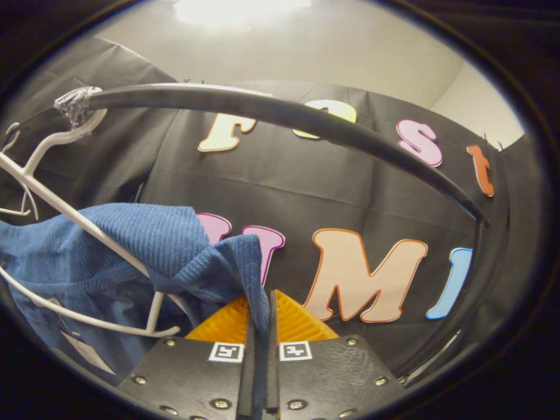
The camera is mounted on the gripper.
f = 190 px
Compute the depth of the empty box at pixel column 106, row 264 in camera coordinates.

I can't answer that: there isn't an empty box in the photo.

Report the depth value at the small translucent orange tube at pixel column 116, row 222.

I can't spot any small translucent orange tube.

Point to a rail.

column 297, row 120

